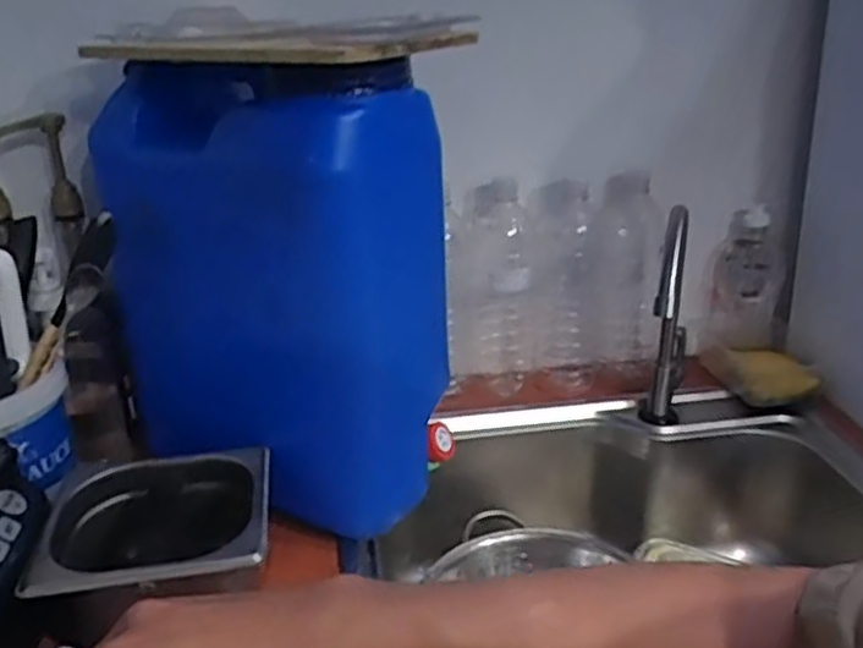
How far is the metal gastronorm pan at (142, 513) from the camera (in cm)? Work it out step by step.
Edges: (40, 536), (268, 510)
Real span ≈ 18.9 cm
Span in the image = √((268 - 40)² + (536 - 510)²) = 229 px
Focal length ≈ 810 px
Depth = focal length · real span / span in the image = 810 · 18.9 / 229 = 66.9 cm
